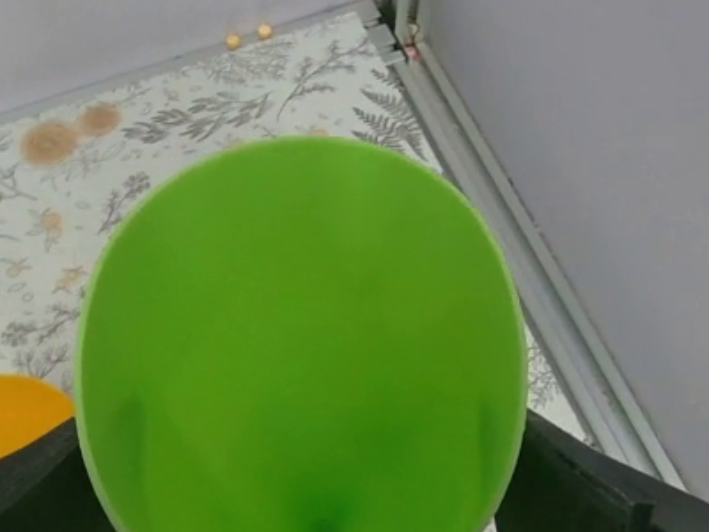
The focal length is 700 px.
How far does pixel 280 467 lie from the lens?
17.4 cm

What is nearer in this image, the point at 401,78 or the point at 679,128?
the point at 679,128

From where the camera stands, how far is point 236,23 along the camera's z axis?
21.63 inches

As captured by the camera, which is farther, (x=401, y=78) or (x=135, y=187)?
(x=401, y=78)

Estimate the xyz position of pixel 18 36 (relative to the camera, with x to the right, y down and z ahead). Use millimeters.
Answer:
(-231, -158, 476)

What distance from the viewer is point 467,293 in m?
0.125

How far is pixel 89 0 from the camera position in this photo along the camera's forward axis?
47.8 cm

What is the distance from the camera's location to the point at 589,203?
446mm

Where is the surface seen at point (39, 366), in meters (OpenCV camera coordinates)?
(-0.197, 0.062, 0.418)

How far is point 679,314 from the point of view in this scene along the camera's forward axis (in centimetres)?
39.5

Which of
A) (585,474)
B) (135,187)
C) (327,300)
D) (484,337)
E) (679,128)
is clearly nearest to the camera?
(585,474)

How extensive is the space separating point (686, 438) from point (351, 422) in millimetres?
331

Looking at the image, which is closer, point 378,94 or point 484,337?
point 484,337

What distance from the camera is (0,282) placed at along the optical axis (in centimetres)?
44.4

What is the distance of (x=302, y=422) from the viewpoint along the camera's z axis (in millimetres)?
170

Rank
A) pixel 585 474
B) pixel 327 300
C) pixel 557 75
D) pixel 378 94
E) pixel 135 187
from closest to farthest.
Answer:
pixel 585 474 < pixel 327 300 < pixel 557 75 < pixel 135 187 < pixel 378 94

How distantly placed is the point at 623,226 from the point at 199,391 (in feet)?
1.112

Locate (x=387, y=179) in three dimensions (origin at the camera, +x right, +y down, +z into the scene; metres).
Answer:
(0.006, -0.015, 0.127)

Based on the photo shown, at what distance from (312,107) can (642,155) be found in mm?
234

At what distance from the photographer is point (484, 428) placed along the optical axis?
0.417ft

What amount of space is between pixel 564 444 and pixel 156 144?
43.9cm

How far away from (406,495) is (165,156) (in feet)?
1.259

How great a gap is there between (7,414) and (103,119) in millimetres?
310
